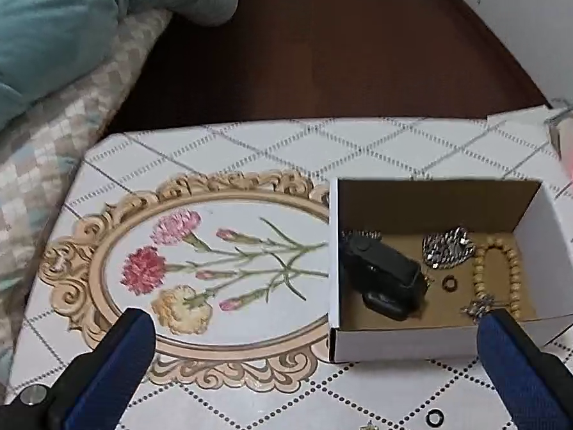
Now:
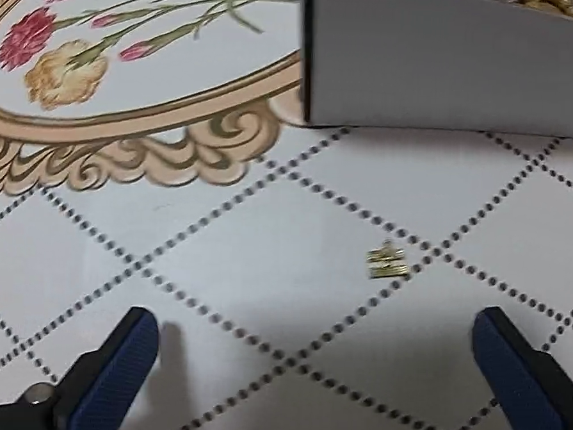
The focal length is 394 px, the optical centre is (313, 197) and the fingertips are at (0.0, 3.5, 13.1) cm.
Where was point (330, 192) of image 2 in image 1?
[342, 398]
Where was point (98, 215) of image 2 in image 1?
[217, 403]
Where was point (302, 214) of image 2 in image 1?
[328, 408]
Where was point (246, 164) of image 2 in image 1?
[300, 382]
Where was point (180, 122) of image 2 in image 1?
[262, 356]
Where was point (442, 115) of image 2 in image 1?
[403, 357]
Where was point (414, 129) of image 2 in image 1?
[390, 362]
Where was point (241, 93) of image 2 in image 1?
[295, 341]
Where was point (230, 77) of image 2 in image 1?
[289, 330]
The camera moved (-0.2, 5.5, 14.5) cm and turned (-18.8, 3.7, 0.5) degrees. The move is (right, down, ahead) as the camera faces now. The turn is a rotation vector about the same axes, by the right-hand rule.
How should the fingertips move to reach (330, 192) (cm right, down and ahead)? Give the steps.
In image 1: (342, 398)
Lens distortion: too large to triangulate
Estimated depth ~ 14.2 cm
Right of the camera = (x - centre x) * depth / focal length = (330 - 313) * 14.2 / 394 = 0.6 cm
Down from the camera = (y - centre y) * depth / focal length = (192 - 197) * 14.2 / 394 = -0.2 cm
Offset = (right, down, depth) - fingertips = (0.6, -0.2, 14.2) - (0.0, 3.5, 13.1) = (0.6, -3.7, 1.1) cm
Would the fingertips close on that exact spot? no
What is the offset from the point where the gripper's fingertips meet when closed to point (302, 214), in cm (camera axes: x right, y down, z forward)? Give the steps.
In image 1: (328, 408)
Lens distortion: too large to triangulate
Estimated depth ~ 13.9 cm
Right of the camera = (x - centre x) * depth / focal length = (302 - 313) * 13.9 / 394 = -0.4 cm
Down from the camera = (y - centre y) * depth / focal length = (214 - 197) * 13.9 / 394 = 0.6 cm
Offset = (right, down, depth) - fingertips = (-0.4, 0.6, 13.9) - (0.0, 3.5, 13.1) = (-0.4, -2.9, 0.8) cm
Would the fingertips close on that exact spot? no
